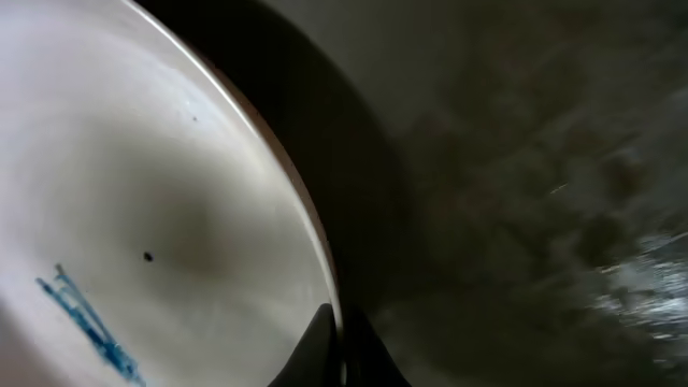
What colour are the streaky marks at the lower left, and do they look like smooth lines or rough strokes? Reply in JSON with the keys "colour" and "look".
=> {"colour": "blue", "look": "rough strokes"}
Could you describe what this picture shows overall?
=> A pale, rounded dish-like object with a few marks on it fills the left side, seen from very close up. To its right is a dark, mottled surface with a shadow beside the rim and a shiny patch near the right edge. Dark gripper tips poke in at the bottom.
From this vantage point, how far off is the plate @ [141, 215]? Reply in plain English.
=> Looks like 0.113 m.
What is the distance between the camera and point [27, 231]? Reply in plain English.
=> Somewhere near 0.131 m.
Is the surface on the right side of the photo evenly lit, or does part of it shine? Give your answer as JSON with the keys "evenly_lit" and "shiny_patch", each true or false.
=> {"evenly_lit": false, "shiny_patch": true}
Estimate, in the real 3D scene, the distance from the plate @ [141, 215] to the point @ [516, 161]. Reply in plain English.
=> About 0.112 m.
